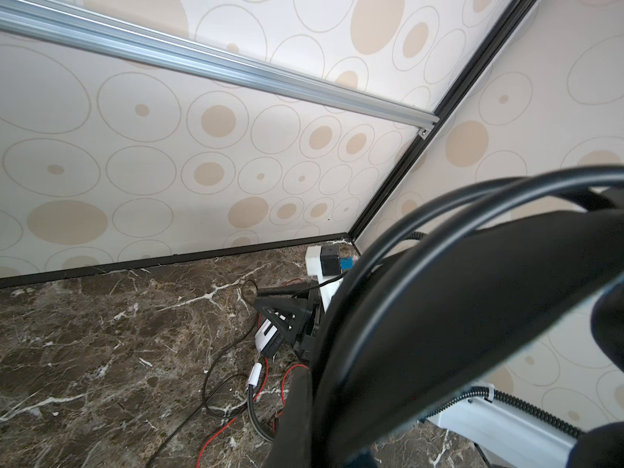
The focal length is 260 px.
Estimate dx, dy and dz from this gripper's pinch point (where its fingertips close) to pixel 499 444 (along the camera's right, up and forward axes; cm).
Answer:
(20.8, -16.7, 19.1)

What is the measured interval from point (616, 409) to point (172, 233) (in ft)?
3.157

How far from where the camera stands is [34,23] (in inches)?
10.47

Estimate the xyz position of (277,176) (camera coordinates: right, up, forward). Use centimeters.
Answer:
(-8.2, 12.6, 62.0)

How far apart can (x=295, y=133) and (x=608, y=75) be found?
580 mm

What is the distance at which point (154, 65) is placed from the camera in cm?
36.1

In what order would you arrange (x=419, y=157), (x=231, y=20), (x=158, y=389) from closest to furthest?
(x=231, y=20), (x=158, y=389), (x=419, y=157)

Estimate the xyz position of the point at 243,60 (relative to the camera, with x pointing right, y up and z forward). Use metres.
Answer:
(-0.099, 0.236, 0.383)

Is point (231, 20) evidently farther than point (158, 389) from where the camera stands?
No

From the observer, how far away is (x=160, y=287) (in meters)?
0.565

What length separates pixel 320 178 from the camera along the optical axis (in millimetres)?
694

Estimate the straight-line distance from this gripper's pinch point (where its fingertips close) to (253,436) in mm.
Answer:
483

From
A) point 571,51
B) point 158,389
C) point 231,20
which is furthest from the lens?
point 571,51

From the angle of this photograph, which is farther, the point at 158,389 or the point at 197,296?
the point at 197,296

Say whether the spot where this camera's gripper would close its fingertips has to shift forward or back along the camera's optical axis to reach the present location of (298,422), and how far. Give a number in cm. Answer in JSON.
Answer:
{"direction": "back", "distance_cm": 2.6}

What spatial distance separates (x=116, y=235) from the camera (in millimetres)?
538

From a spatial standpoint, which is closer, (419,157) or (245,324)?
(245,324)

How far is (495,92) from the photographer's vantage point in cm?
59.6

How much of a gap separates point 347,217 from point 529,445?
694 mm

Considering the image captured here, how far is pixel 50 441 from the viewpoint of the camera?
0.376 meters

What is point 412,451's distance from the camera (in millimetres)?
559

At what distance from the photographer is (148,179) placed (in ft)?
1.584

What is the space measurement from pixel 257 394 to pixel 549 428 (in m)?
0.440

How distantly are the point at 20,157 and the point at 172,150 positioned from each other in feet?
0.620

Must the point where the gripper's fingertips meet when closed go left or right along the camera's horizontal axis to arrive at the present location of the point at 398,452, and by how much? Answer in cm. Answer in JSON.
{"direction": "right", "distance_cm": 18.1}

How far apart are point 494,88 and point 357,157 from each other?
0.342m

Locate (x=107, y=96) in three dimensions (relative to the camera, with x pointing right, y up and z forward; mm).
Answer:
(-280, 176, 364)
